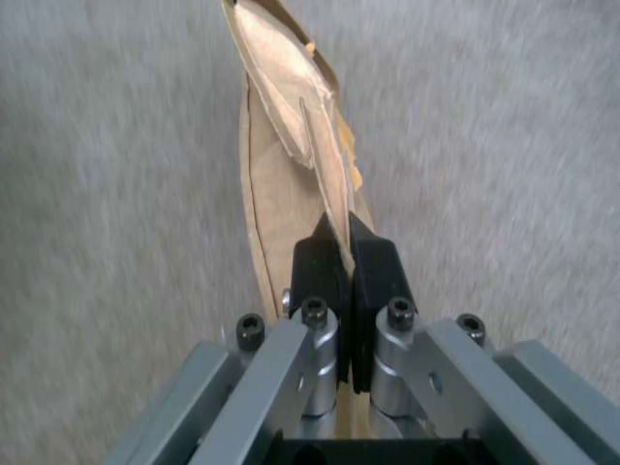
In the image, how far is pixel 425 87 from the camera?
25.6 centimetres

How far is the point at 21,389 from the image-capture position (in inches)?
5.51

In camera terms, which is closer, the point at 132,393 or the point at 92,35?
the point at 132,393

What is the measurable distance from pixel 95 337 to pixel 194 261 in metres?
0.053

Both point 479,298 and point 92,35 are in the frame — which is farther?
point 92,35

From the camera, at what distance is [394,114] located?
0.238 metres

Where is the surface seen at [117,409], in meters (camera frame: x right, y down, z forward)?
(-0.086, 0.060, 0.140)

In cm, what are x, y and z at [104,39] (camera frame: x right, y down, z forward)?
(-16.2, -11.3, 24.6)

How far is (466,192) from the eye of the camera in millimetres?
212

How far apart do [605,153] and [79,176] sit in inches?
14.76

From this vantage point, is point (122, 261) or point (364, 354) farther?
point (122, 261)

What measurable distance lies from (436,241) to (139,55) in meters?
0.240

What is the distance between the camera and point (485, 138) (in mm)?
236

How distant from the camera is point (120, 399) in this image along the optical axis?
14.2 centimetres

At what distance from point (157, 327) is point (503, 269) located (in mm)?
196

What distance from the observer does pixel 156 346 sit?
153 mm

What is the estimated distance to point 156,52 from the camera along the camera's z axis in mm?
245
